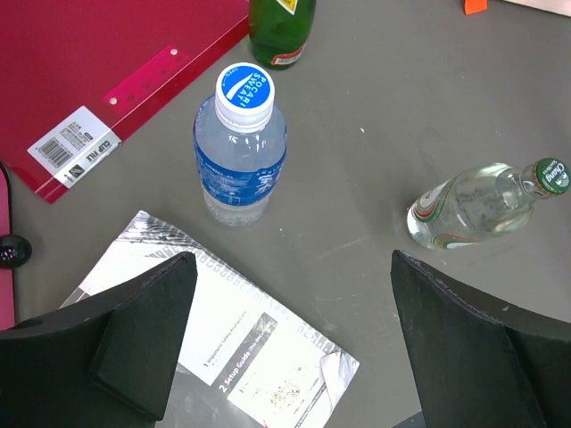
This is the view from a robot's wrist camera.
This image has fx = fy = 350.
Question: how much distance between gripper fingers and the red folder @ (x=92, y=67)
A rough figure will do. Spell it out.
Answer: fourteen inches

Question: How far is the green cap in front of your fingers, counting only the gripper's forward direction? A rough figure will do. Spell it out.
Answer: four inches

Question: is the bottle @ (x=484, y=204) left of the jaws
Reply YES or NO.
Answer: NO

